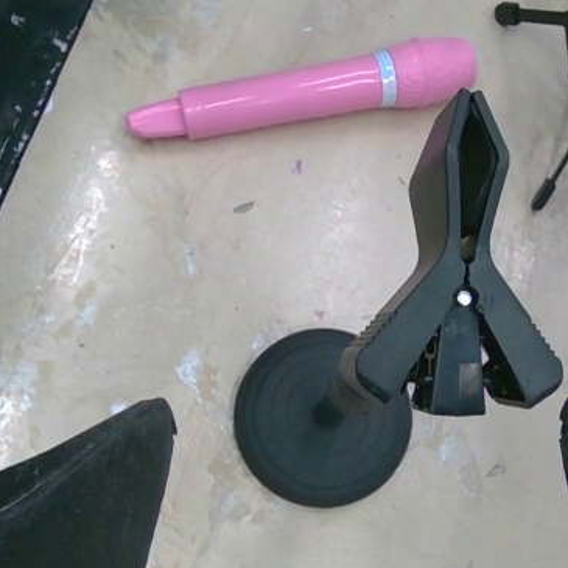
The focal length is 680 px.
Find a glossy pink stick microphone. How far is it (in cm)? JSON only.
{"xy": [414, 73], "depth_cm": 45.0}
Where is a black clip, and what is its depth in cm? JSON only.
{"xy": [452, 322], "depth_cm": 16.2}
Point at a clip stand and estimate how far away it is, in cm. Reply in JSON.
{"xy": [322, 405], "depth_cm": 40.9}
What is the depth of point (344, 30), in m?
0.493
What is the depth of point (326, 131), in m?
0.471
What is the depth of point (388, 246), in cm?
46.0
